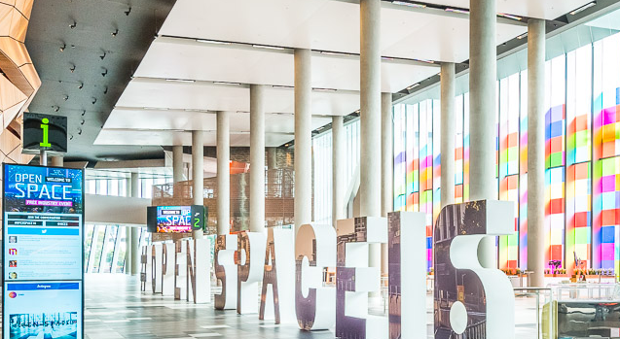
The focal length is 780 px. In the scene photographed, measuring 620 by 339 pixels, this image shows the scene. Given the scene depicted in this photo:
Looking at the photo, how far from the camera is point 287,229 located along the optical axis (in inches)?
740

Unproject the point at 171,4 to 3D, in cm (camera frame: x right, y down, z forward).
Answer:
(-416, -518, 2587)

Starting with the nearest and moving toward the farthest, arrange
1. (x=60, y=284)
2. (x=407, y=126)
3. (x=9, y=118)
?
(x=60, y=284), (x=9, y=118), (x=407, y=126)

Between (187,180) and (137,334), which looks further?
(187,180)

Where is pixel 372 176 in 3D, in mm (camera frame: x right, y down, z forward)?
(2093, 224, 25772)

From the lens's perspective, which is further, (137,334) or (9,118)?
(9,118)

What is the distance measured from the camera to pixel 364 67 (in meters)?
24.9

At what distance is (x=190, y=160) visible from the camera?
59.8 metres

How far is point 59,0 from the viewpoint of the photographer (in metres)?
25.0

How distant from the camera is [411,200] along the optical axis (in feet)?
146

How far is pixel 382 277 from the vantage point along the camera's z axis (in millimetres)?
33994

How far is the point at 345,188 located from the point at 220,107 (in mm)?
7826

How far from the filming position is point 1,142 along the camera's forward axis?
29227 millimetres

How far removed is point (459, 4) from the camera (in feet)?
83.8

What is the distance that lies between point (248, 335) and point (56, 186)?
7.45 m

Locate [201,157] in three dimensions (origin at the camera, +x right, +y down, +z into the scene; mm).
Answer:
(-6187, -690, 49003)

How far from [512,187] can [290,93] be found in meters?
11.9

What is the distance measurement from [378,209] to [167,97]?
58.9 ft

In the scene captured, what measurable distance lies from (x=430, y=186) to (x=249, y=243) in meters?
22.0

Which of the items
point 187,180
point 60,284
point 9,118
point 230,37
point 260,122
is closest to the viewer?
point 60,284

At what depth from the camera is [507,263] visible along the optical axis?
113 feet

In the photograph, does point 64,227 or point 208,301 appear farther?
point 208,301

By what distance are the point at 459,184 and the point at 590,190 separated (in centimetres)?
996
